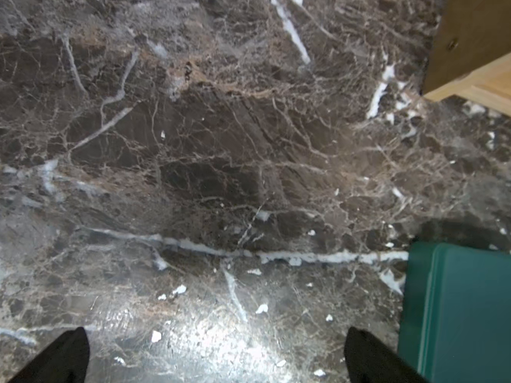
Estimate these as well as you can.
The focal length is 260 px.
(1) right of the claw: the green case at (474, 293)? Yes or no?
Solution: Yes
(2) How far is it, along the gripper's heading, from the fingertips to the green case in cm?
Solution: 5.1 cm
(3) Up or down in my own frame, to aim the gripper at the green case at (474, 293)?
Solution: Down
